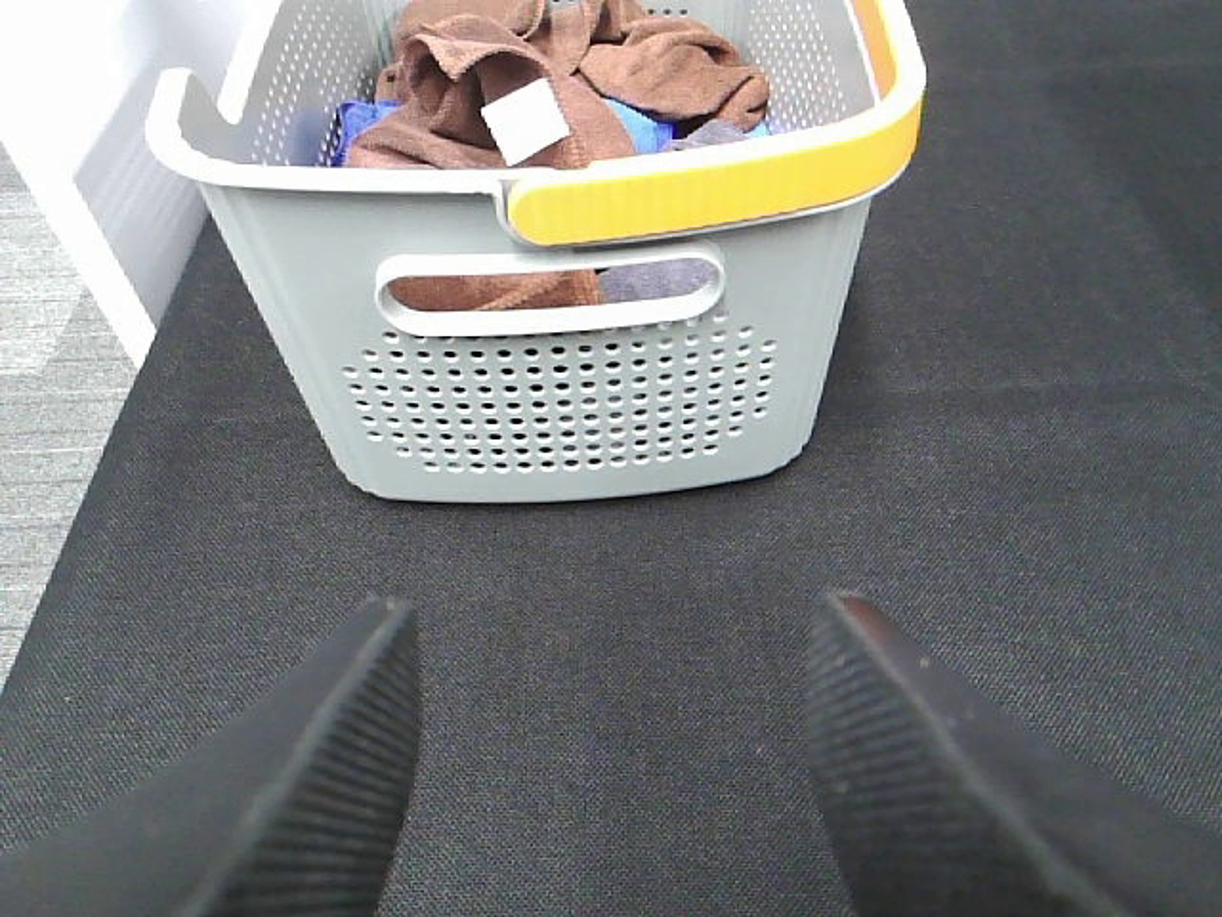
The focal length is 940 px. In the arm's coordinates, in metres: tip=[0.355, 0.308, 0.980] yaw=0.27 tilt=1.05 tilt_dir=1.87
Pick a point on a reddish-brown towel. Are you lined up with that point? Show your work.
Reddish-brown towel: at (501, 86)
Spot straight below the gripper: below the image
Error right in the image ~ -0.049 m
Error up in the image ~ 0.327 m
Image right, in the arm's axes = (cos(yaw), sin(yaw)) = (cos(0.27), sin(0.27)) = (0.964, 0.267)
Image up, in the arm's axes = (-sin(yaw), cos(yaw)) = (-0.267, 0.964)
Move = error right * image right + error up * image up = -0.049 * (0.964, 0.267) + 0.327 * (-0.267, 0.964) = (-0.135, 0.302) m
Goal = tip + move = (0.355, 0.308) + (-0.135, 0.302) = (0.220, 0.610) m
Length of the move = sqrt((-0.135)**2 + 0.302**2) = 0.331 m
Lined up (within 0.02 m)? 0.331 >= 0.02, so no
